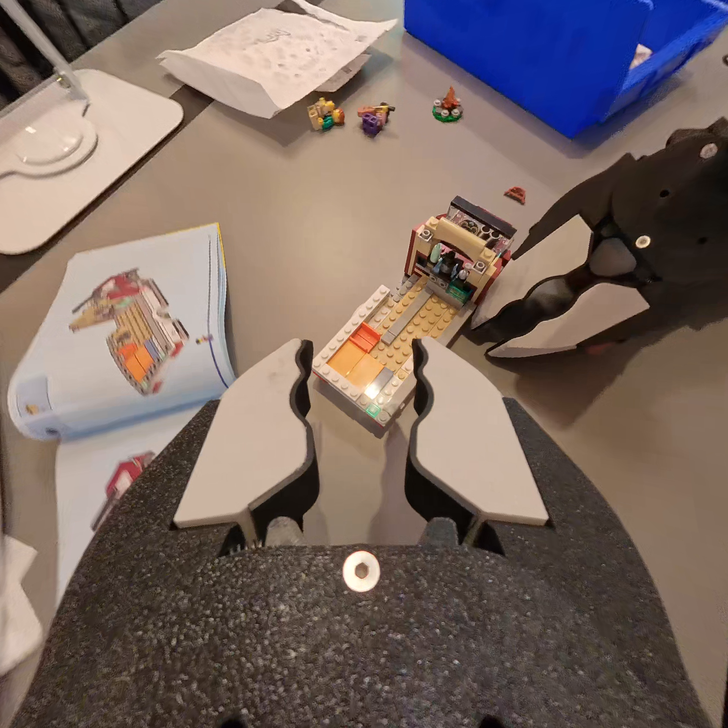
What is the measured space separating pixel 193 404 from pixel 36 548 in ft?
0.413

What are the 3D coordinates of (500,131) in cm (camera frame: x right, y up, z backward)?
(14.5, 24.7, -32.4)

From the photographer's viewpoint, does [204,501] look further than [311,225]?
No

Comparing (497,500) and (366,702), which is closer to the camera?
(366,702)

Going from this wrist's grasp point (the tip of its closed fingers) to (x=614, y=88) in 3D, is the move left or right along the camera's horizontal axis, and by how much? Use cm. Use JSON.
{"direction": "right", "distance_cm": 21.9}

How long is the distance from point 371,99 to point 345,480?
0.400 meters

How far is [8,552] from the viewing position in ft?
0.630

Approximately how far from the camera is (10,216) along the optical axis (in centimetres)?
27.9

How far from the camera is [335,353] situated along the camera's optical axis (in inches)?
8.24

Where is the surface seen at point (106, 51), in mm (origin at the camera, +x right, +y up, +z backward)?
(-313, 379, -371)

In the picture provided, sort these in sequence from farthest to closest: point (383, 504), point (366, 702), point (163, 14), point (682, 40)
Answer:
1. point (163, 14)
2. point (682, 40)
3. point (383, 504)
4. point (366, 702)

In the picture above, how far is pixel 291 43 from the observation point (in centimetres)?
33.1

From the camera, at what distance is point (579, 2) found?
24.7 centimetres

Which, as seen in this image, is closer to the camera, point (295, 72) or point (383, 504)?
point (383, 504)

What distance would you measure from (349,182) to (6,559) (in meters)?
0.382

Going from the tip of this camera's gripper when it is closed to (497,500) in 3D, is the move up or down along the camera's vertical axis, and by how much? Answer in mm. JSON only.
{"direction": "down", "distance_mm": 39}

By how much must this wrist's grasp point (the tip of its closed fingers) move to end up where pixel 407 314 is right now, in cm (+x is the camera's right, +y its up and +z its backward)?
(3.3, 2.6, -7.8)

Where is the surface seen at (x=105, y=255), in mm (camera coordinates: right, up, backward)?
(-226, 94, -266)

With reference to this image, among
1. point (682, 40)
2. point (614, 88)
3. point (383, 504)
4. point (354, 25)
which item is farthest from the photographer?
point (354, 25)

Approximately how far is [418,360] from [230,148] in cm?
33.7

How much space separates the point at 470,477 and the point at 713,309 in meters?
0.327

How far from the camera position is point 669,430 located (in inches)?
8.61

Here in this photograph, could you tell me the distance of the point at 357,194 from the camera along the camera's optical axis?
29.5cm

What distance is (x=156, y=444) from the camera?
0.208 meters

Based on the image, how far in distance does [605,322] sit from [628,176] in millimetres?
78

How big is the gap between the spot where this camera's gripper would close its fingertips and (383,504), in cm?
12.0

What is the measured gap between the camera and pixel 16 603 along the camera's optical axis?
18.3 cm
